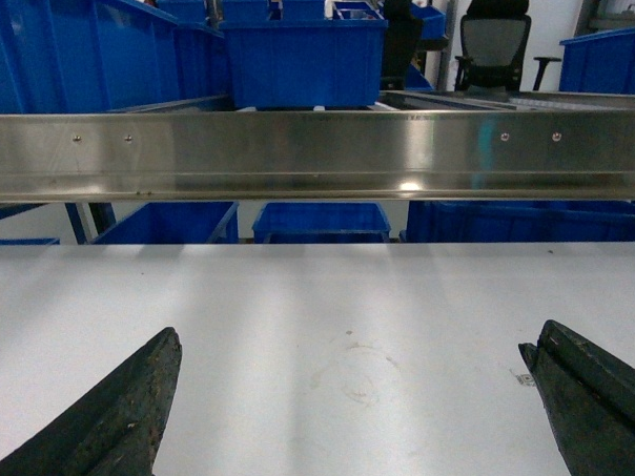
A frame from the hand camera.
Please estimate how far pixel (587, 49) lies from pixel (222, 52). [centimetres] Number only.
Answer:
98.0
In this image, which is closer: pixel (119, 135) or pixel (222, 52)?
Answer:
pixel (119, 135)
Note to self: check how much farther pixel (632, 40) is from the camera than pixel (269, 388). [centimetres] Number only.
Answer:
66.0
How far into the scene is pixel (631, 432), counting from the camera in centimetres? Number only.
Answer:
7.2
